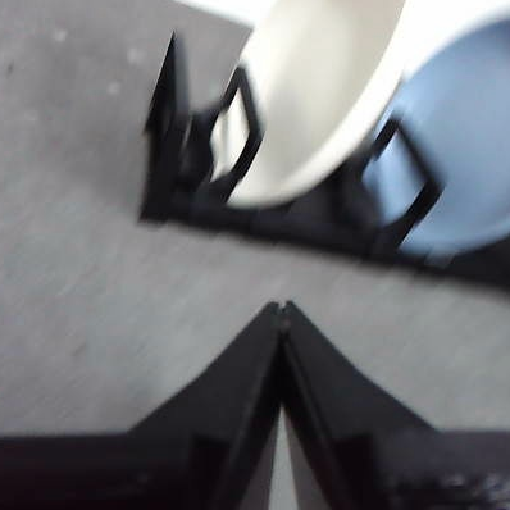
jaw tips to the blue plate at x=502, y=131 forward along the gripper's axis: 13 inches.
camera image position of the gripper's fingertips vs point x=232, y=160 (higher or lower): Lower.
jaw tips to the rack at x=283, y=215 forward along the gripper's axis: 10 inches.
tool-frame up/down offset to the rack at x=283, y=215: Down 3 inches.
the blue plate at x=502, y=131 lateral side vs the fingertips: Right.
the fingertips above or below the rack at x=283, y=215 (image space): Below.
